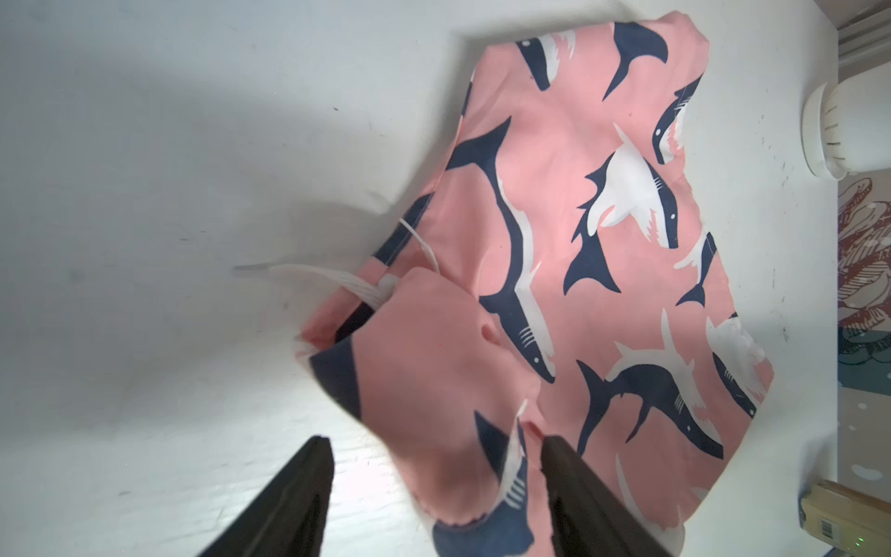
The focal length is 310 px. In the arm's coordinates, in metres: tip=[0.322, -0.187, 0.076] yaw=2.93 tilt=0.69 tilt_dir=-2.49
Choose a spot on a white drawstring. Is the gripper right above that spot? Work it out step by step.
White drawstring: at (358, 289)
Spot straight below the gripper: (380, 389)
Gap right in the image ≈ -0.013 m
Gap up in the image ≈ 0.045 m
Image right, in the arm's axes = (cos(yaw), sin(yaw)) = (cos(2.93), sin(2.93)) = (-0.978, 0.210)
Image up, in the arm's axes = (-sin(yaw), cos(yaw)) = (-0.210, -0.978)
Move = gap right × image right + gap up × image up = -0.013 × (-0.978, 0.210) + 0.045 × (-0.210, -0.978) = (0.003, -0.047) m
Goal = tip + move = (0.322, -0.187) + (0.003, -0.047) = (0.325, -0.234) m
Distance to move = √(0.003² + (-0.047)²) = 0.047 m
Lined up (within 0.02 m)? 0.047 ≥ 0.02, so no
